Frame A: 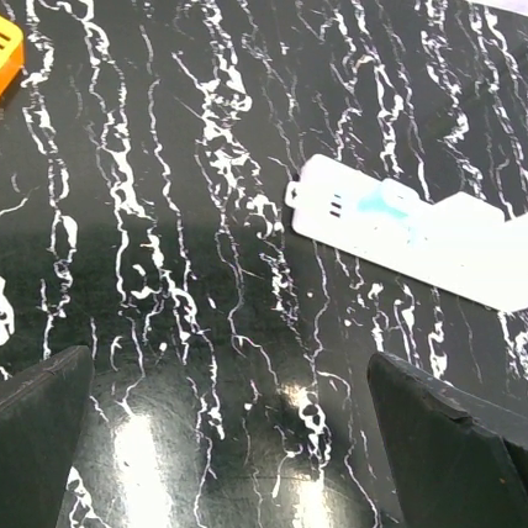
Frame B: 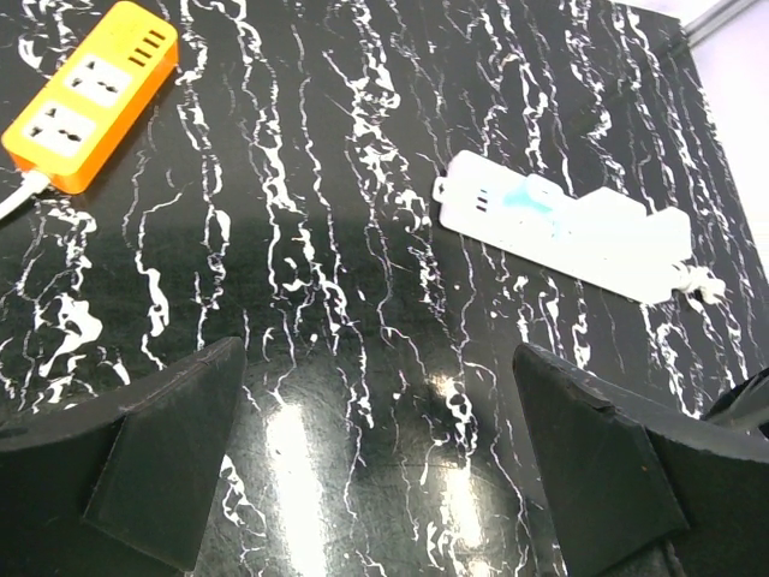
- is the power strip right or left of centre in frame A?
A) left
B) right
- B
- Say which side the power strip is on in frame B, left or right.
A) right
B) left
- A
